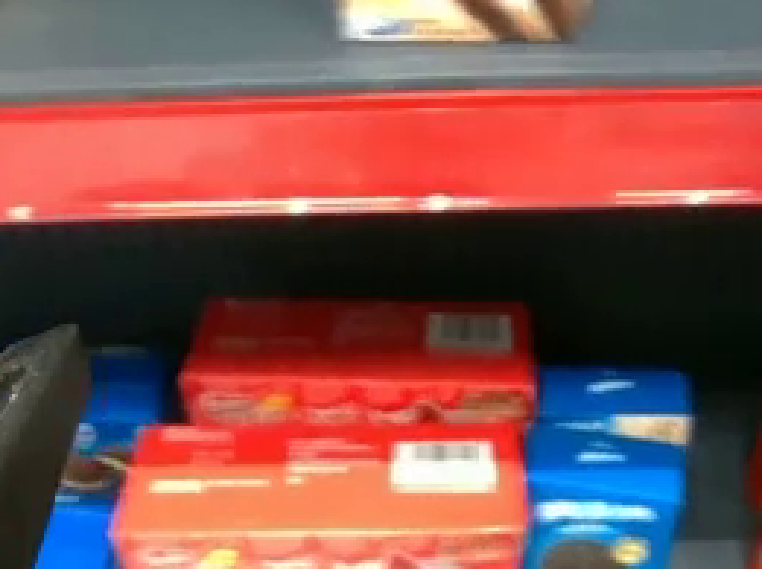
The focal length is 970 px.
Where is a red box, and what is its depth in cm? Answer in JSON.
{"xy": [319, 541], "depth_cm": 52.8}
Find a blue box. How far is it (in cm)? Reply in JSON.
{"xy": [605, 480], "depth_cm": 56.9}
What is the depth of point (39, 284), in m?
0.784
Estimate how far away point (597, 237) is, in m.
0.739
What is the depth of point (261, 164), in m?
0.342
